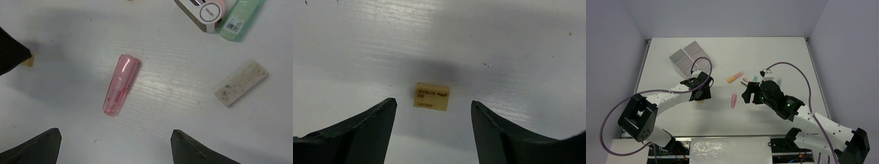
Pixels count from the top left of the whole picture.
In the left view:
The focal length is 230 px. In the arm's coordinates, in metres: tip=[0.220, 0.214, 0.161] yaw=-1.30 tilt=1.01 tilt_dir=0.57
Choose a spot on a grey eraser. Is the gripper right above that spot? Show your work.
Grey eraser: pixel (241, 82)
Going straight down, the gripper lands at: (169, 129)
Offset right in the picture ≈ 0.082 m
Offset up in the picture ≈ 0.051 m
Picture right, in the arm's axes = (cos(yaw), sin(yaw)) = (cos(-1.30), sin(-1.30)) = (0.267, -0.964)
Picture up, in the arm's axes = (-sin(yaw), cos(yaw)) = (0.964, 0.267)
Move = offset right * picture right + offset up * picture up = 0.082 * (0.267, -0.964) + 0.051 * (0.964, 0.267) = (0.071, -0.065) m
New position = tip + move = (0.220, 0.214) + (0.071, -0.065) = (0.291, 0.149) m
Length of the move = sqrt(0.071^2 + (-0.065)^2) = 0.096 m
Lined up (within 0.02 m)? 0.096 >= 0.02, so no
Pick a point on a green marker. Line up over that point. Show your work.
Green marker: pixel (250, 3)
Going straight down, the gripper lands at: (169, 129)
Offset right in the picture ≈ 0.094 m
Offset up in the picture ≈ 0.136 m
Picture right, in the arm's axes = (cos(yaw), sin(yaw)) = (cos(-1.30), sin(-1.30)) = (0.267, -0.964)
Picture up, in the arm's axes = (-sin(yaw), cos(yaw)) = (0.964, 0.267)
Move = offset right * picture right + offset up * picture up = 0.094 * (0.267, -0.964) + 0.136 * (0.964, 0.267) = (0.156, -0.054) m
New position = tip + move = (0.220, 0.214) + (0.156, -0.054) = (0.376, 0.160) m
Length of the move = sqrt(0.156^2 + (-0.054)^2) = 0.165 m
Lined up before the move (within 0.02 m)? 0.165 >= 0.02, so no
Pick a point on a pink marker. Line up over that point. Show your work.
Pink marker: pixel (121, 85)
Going straight down, the gripper lands at: (169, 129)
Offset right in the picture ≈ -0.060 m
Offset up in the picture ≈ 0.057 m
Picture right, in the arm's axes = (cos(yaw), sin(yaw)) = (cos(-1.30), sin(-1.30)) = (0.267, -0.964)
Picture up, in the arm's axes = (-sin(yaw), cos(yaw)) = (0.964, 0.267)
Move = offset right * picture right + offset up * picture up = -0.060 * (0.267, -0.964) + 0.057 * (0.964, 0.267) = (0.039, 0.073) m
New position = tip + move = (0.220, 0.214) + (0.039, 0.073) = (0.259, 0.287) m
Length of the move = sqrt(0.039^2 + 0.073^2) = 0.083 m
Lined up before the move (within 0.02 m)? 0.083 >= 0.02, so no
